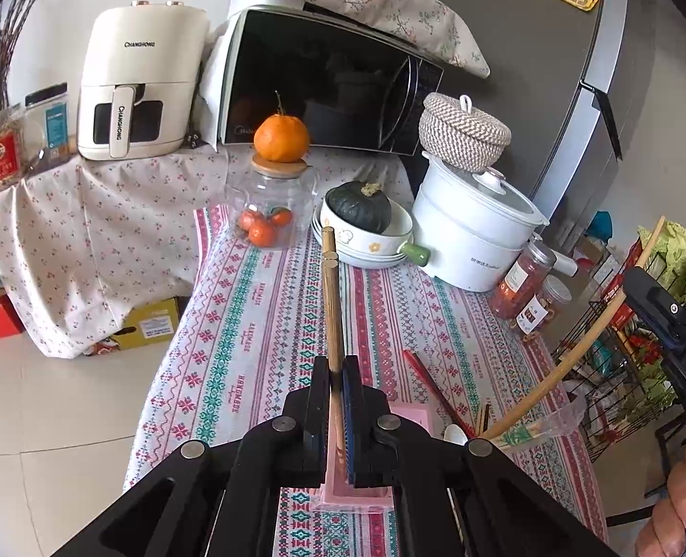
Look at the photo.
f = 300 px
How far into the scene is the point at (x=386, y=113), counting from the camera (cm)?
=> 57.2 cm
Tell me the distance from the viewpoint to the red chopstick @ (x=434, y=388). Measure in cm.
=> 33.1 cm
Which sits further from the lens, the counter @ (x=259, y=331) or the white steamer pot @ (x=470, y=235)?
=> The white steamer pot
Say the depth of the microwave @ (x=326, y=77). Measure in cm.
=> 44.6 cm
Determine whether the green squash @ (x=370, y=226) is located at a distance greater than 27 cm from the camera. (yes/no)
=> Yes
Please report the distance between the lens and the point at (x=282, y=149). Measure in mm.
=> 379 mm
